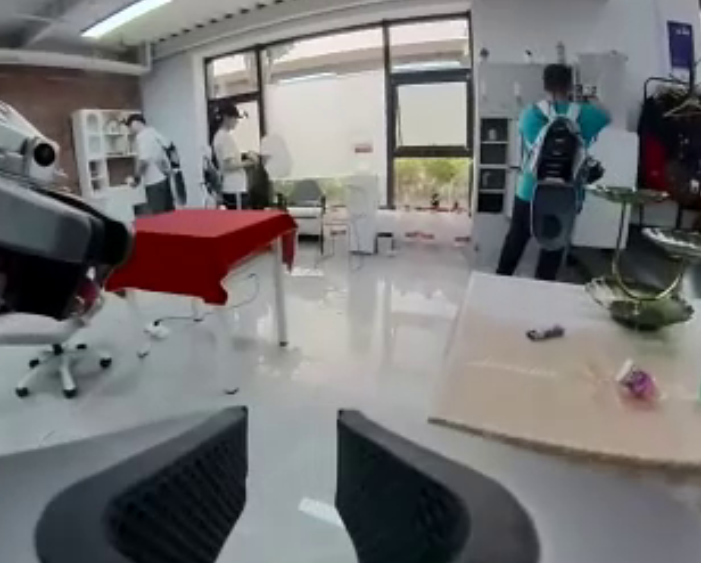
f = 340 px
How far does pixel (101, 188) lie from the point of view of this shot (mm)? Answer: 3664 mm
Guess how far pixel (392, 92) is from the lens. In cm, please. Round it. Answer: 359 cm
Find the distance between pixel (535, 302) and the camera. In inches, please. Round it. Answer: 31 in
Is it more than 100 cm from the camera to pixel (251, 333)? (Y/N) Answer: Y
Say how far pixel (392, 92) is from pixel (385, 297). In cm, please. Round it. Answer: 242 cm
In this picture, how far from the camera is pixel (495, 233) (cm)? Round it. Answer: 322 cm
